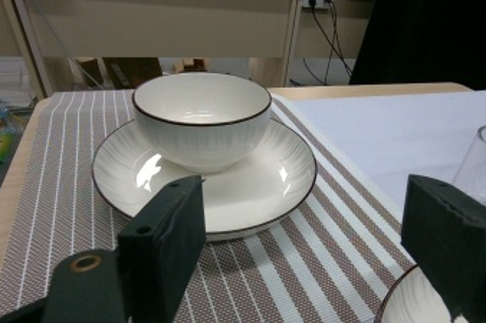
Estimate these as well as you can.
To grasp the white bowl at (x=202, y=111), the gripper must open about 9.9 centimeters.
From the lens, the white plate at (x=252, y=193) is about 27.2 centimeters away.
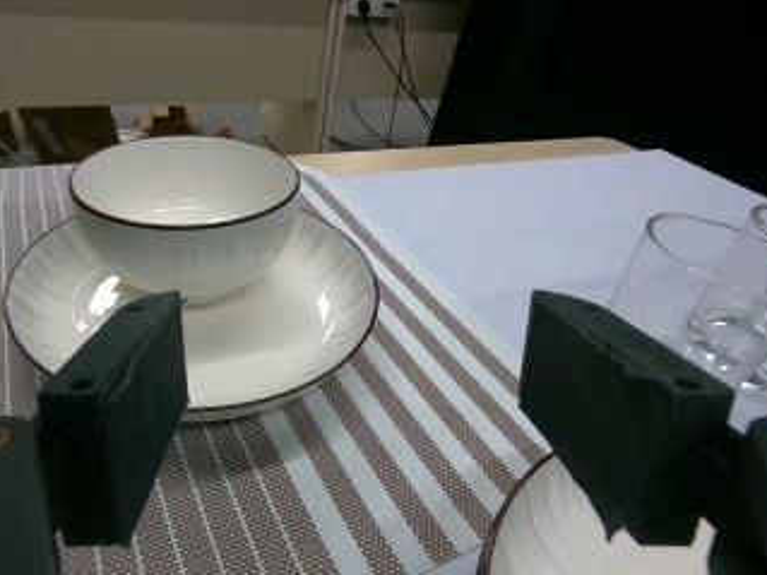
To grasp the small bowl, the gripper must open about 10.0 centimeters.
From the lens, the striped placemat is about 21.6 centimeters away.
